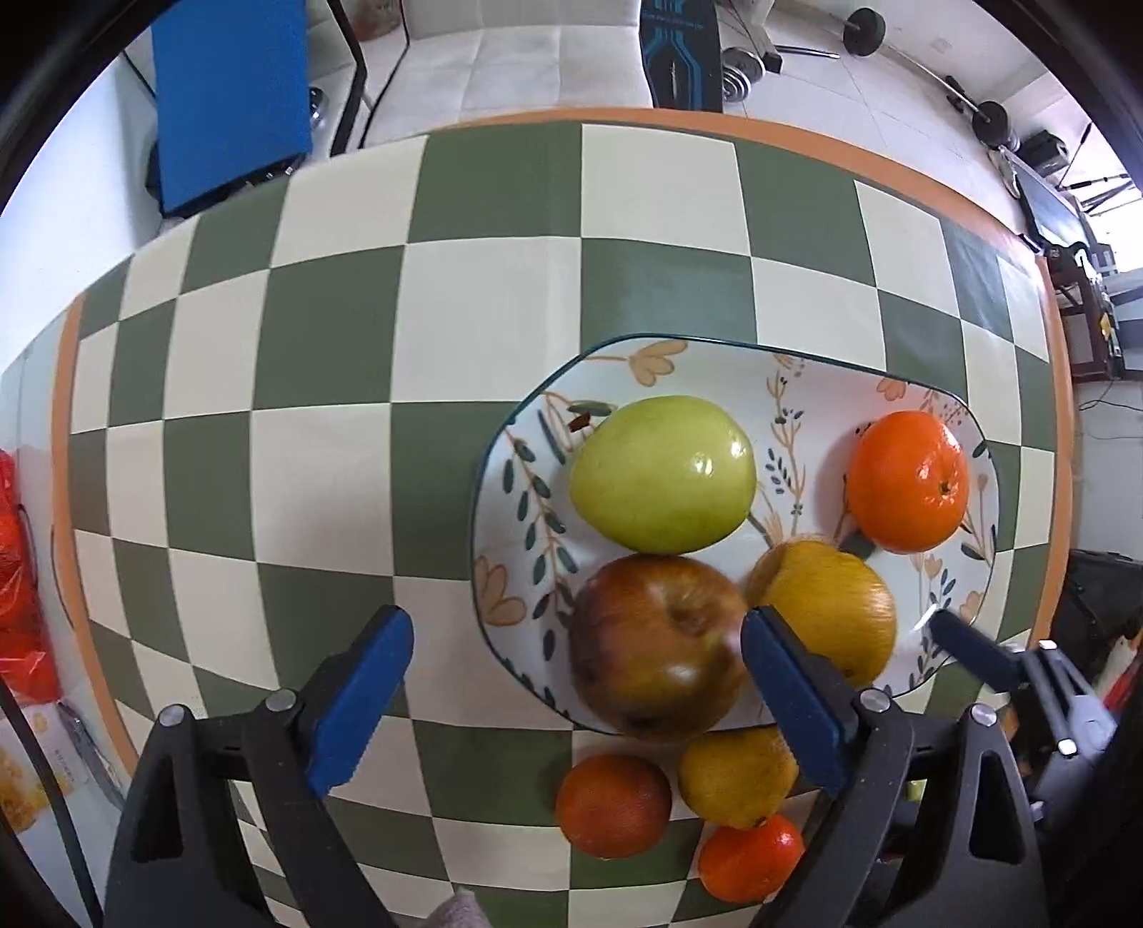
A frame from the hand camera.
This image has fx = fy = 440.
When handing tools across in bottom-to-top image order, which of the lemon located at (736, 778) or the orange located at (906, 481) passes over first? the lemon
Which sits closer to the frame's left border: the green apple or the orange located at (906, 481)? the green apple
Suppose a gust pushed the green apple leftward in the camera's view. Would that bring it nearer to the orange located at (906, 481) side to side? no
